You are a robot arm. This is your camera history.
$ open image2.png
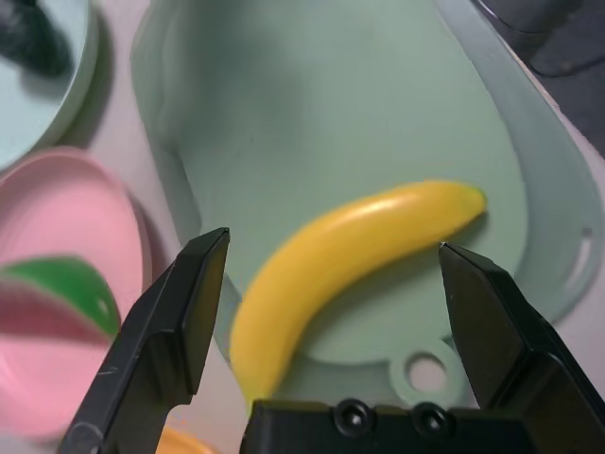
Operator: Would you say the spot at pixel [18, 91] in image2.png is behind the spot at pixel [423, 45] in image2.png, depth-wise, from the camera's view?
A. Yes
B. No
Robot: A. Yes
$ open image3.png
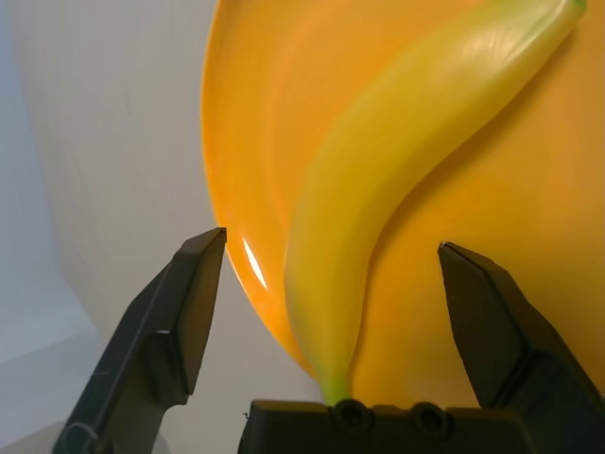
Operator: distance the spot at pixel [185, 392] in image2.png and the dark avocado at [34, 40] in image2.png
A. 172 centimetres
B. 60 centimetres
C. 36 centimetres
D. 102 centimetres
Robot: C. 36 centimetres
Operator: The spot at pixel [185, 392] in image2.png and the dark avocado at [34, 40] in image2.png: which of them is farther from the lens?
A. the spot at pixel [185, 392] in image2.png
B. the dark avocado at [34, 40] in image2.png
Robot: B. the dark avocado at [34, 40] in image2.png
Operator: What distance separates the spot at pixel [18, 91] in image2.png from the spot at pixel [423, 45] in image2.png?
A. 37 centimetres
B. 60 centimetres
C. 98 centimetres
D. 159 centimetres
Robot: A. 37 centimetres
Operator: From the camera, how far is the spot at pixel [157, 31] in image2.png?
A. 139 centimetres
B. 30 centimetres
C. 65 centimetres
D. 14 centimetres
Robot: B. 30 centimetres
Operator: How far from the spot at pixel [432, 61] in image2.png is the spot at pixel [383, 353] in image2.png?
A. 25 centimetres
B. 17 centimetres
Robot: B. 17 centimetres
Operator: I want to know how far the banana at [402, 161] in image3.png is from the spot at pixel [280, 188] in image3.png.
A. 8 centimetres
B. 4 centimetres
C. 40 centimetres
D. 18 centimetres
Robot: A. 8 centimetres
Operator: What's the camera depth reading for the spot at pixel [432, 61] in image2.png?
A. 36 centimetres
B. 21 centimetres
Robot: B. 21 centimetres
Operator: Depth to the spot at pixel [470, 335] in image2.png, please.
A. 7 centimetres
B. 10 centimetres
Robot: B. 10 centimetres
